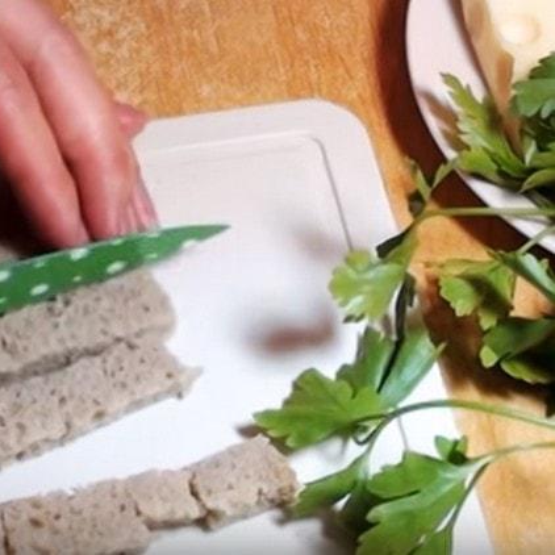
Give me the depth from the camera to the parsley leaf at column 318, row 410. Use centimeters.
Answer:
64.1 centimeters
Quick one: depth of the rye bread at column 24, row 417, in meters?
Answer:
0.648 meters
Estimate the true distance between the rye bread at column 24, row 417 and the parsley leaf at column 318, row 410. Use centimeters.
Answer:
8.8 centimeters
